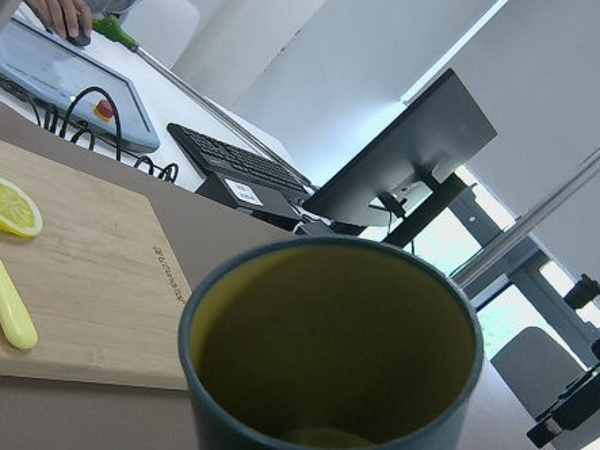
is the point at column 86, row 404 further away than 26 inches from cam No
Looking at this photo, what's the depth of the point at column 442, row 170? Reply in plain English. 51.5 inches or so.
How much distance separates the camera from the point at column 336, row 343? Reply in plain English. Maybe 8.2 inches.
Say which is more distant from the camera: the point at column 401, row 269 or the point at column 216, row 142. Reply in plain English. The point at column 216, row 142 is the more distant one.
